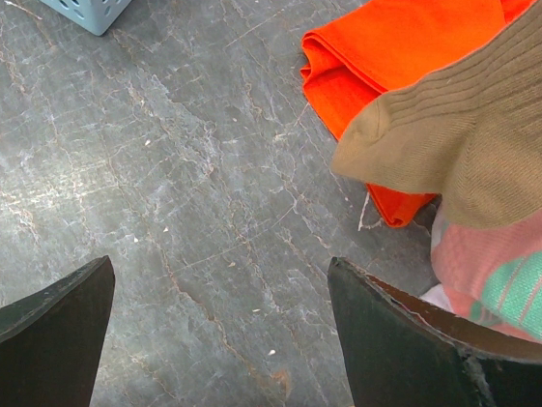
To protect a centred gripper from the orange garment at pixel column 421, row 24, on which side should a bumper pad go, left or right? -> Right
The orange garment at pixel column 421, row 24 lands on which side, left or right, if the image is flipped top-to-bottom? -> Right
